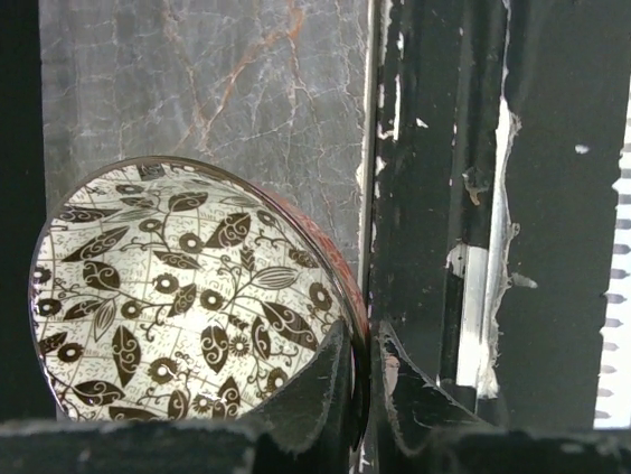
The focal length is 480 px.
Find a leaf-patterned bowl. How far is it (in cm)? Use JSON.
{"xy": [194, 288], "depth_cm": 18.6}
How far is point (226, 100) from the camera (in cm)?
26.7
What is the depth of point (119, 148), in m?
0.294
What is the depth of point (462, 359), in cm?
23.9
